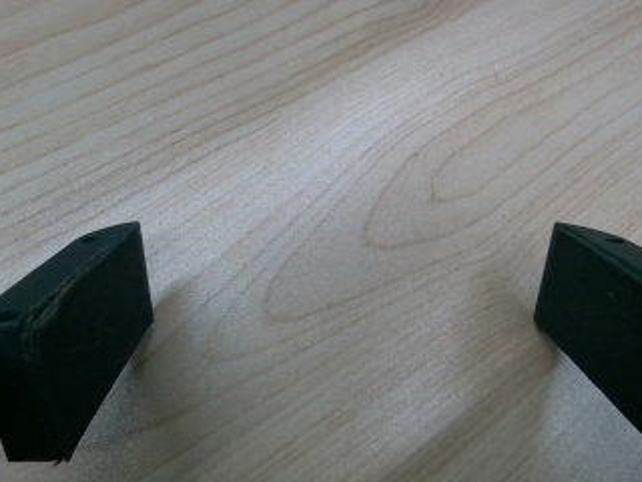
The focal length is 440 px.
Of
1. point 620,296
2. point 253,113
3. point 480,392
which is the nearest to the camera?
point 620,296

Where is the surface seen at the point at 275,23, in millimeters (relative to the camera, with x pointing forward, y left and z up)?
(144, 15, 72)

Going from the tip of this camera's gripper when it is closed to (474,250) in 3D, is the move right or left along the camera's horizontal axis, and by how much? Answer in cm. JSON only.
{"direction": "right", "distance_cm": 3.2}

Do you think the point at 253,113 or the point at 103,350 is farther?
the point at 253,113

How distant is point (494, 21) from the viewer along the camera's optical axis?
0.15 m

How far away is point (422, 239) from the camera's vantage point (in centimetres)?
11.0

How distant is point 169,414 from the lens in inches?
3.59

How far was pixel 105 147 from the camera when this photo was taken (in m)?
0.12

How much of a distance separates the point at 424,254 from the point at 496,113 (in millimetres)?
53

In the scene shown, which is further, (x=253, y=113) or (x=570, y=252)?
(x=253, y=113)

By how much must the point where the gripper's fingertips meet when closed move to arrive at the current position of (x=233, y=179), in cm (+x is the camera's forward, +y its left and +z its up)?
(0.3, 3.0, 2.4)

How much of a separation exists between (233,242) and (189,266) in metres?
0.01

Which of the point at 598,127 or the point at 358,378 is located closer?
the point at 358,378

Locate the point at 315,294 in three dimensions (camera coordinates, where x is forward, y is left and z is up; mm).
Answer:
(104, 1, -13)

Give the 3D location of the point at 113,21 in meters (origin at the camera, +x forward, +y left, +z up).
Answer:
(0.142, 0.069, 0.073)

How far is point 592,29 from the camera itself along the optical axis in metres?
0.15

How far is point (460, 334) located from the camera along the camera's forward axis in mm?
101

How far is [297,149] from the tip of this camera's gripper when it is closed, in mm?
36

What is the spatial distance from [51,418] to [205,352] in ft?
0.13

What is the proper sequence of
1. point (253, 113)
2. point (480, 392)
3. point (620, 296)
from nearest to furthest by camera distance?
point (620, 296) < point (480, 392) < point (253, 113)

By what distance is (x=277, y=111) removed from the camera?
12.7cm

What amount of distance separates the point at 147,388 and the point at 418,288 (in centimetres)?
6.5

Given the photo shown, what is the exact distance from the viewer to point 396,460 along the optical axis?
8.9cm

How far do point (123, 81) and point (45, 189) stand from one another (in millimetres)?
41

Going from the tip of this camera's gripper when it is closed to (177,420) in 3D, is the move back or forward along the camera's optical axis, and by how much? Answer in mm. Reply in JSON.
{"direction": "back", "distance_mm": 23}

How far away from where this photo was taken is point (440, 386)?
95 millimetres
